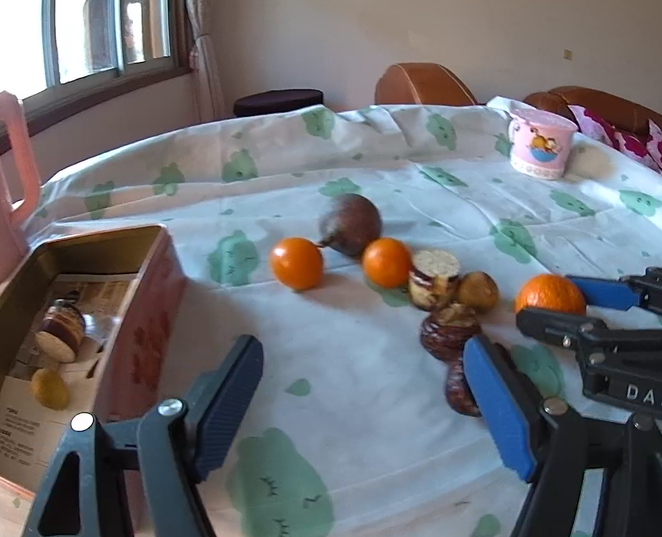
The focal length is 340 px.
Input: Which would the camera see as farther away: the surface at column 451, row 44 or the green-patterned tablecloth near column 318, row 425?
Output: The surface at column 451, row 44
Input: Distance from camera: which is greater, the open tin box near column 144, row 317 or the purple-brown fruit near column 350, row 225?
Output: The purple-brown fruit
Input: Tell me which of the small brown fruit near column 478, row 292 and the pink cup near column 541, row 143 sits nearer to the lens.
Output: The small brown fruit
Input: Any idea how far the small brown fruit near column 478, row 292 is from the pink cup near column 541, row 143 (centimeters)?
Output: 30 centimetres
Input: Quick one: the surface at column 586, row 144 nearer the lens than the surface at column 426, row 400?
Output: Nope
